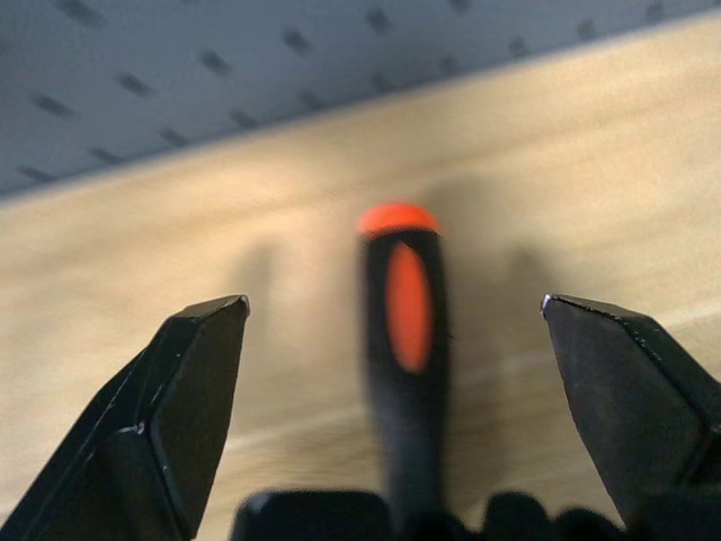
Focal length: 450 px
1. Looking at this photo, what's the depth of the spot at pixel <554, 152> in cm?
15.3 cm.
2. What distance is the spot at pixel <239, 99> from the camera at in cm?
17.4 cm.
3. Point to the screwdriver, then give the depth in cm. Write "N/A" for anything that's not in the picture.
<408, 338>, 11.9 cm
